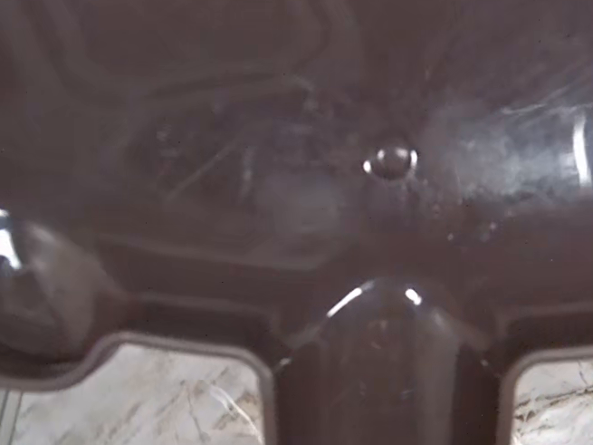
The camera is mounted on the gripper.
**Question:** How far into the scene is the point at <182, 430>, counting from the camera? I need it in centimetres. A rough figure will do. Tell me briefly.
**Answer:** Somewhere near 43 centimetres.

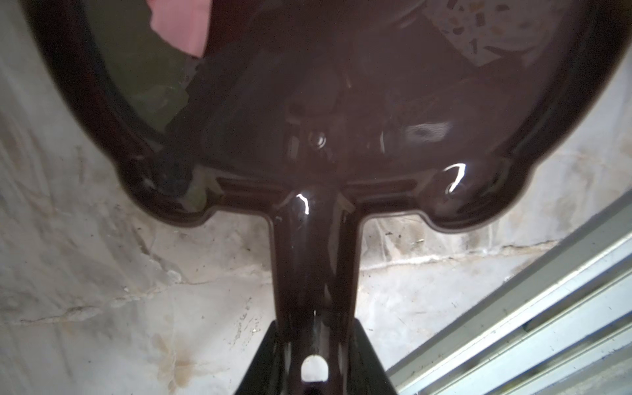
**Question:** How far into the scene is the point at <436, 273>, counting from the camera? I need it in centimetres. A rough figure will do. Tell me briefly.
**Answer:** Somewhere near 11 centimetres.

